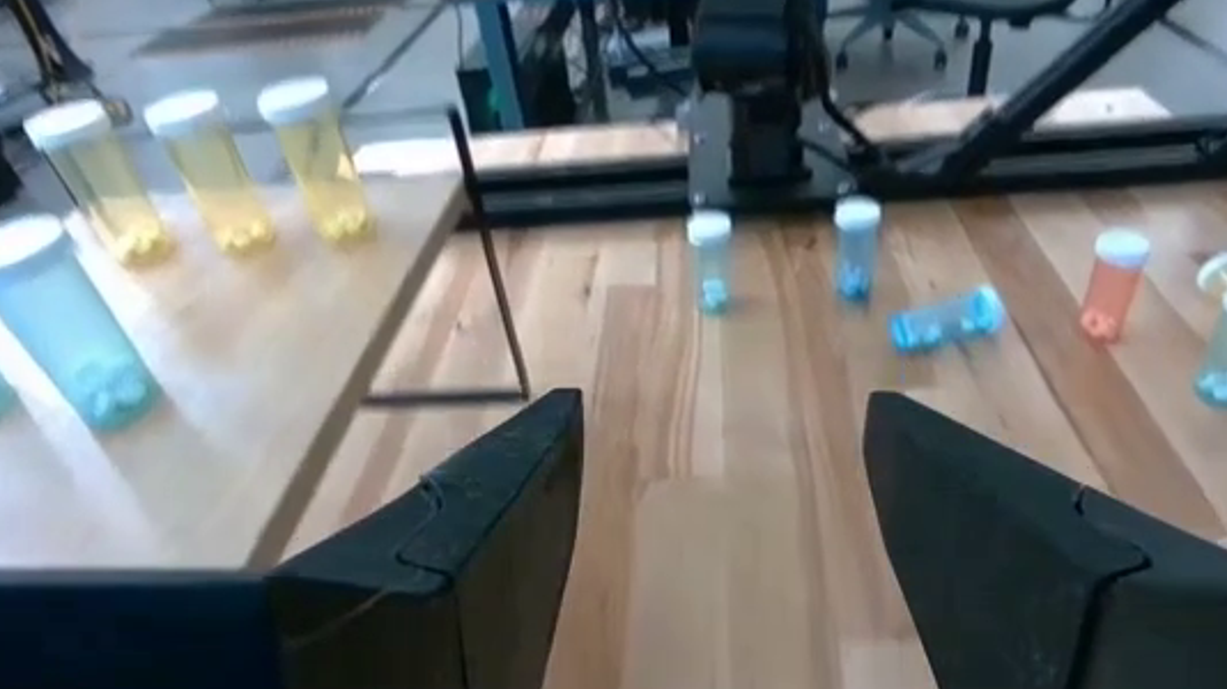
- When adding a border on one side to centre the yellow bottle at pixel <295, 106>, which side gets the border, left or right?
- Left
- Would sliding the pink medicine bottle at pixel <1122, 249> a little leftward in the image bring it nearer to the yellow bottle at pixel <295, 106>?
- Yes
